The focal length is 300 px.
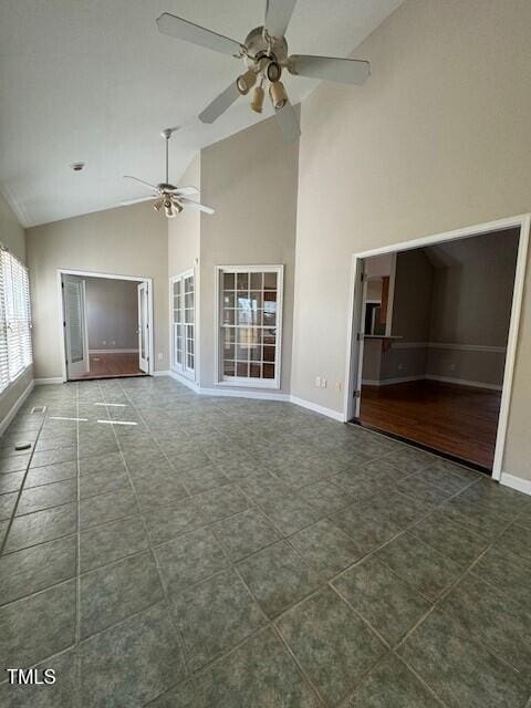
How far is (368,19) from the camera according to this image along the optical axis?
317 centimetres

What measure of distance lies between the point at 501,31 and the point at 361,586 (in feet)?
13.0

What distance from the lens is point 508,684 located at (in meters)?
1.11

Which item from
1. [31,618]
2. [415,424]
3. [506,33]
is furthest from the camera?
[415,424]

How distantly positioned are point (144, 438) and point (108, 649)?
2.24 m

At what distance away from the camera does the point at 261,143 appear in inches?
179

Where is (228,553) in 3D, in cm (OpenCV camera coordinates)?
(-21, 111, 169)

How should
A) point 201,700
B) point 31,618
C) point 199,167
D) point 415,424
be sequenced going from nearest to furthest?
point 201,700
point 31,618
point 415,424
point 199,167

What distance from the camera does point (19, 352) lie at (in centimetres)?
437

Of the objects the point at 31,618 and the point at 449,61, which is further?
the point at 449,61

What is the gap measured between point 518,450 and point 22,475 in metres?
4.00

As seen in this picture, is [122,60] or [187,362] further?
[187,362]

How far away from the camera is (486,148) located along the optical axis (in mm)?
2447

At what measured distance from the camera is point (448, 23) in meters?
2.66

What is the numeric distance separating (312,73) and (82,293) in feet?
20.3

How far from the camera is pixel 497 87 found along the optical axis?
7.77 ft

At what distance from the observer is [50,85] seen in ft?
7.84

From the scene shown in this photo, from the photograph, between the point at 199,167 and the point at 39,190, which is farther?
the point at 199,167

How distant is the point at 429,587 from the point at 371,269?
6161 mm

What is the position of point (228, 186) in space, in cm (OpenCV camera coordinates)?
(-58, -262, 475)

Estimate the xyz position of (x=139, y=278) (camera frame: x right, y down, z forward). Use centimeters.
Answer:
(-260, -157, 631)

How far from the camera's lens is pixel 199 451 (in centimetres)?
299

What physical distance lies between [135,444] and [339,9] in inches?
187
